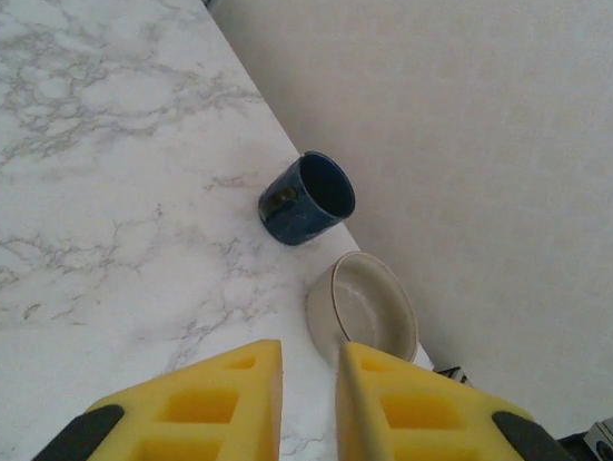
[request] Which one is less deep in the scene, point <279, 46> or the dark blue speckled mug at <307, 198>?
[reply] dark blue speckled mug at <307, 198>
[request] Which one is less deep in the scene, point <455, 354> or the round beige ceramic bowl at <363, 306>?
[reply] round beige ceramic bowl at <363, 306>
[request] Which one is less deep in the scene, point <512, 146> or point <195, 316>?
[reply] point <195, 316>
